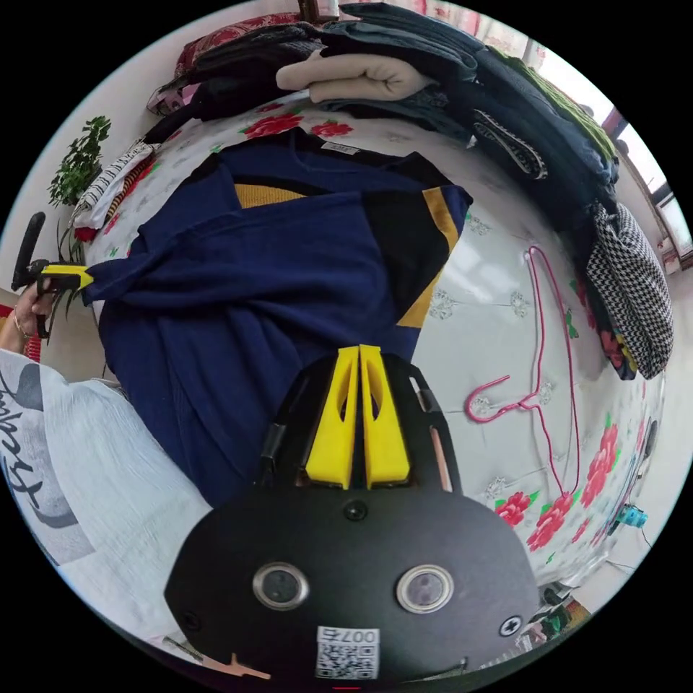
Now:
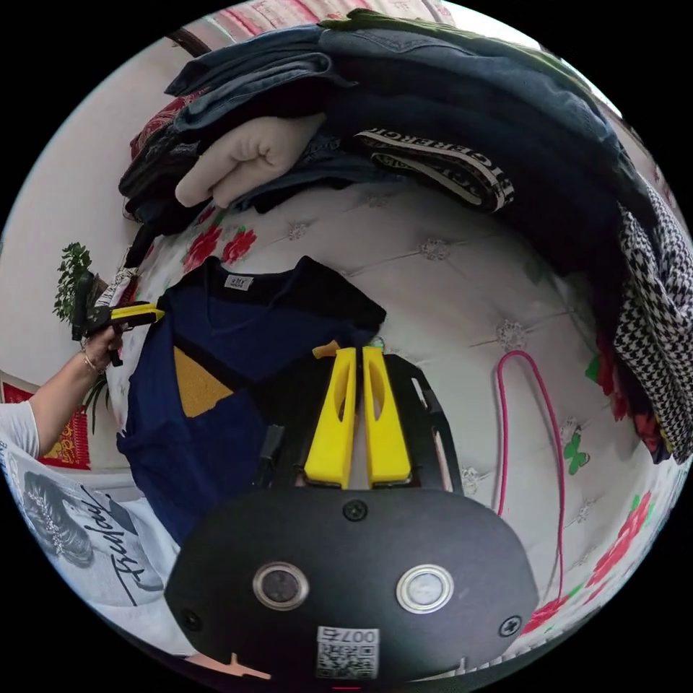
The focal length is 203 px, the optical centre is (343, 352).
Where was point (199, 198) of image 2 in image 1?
[297, 85]
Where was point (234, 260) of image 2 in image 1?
[330, 136]
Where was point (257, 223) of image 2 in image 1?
[350, 122]
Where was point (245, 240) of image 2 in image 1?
[339, 127]
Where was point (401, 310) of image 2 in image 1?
[477, 204]
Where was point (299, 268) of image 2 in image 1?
[411, 156]
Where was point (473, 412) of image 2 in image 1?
[518, 267]
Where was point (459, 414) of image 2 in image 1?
[511, 265]
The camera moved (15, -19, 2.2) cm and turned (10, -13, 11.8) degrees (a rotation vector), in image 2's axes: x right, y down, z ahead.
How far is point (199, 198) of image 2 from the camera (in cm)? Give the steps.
In image 1: (297, 85)
Lens distortion: too large to triangulate
Estimated depth ≈ 29.4 cm
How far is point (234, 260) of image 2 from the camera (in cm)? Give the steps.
In image 1: (330, 136)
Lens distortion: too large to triangulate
Estimated depth ≈ 30.1 cm
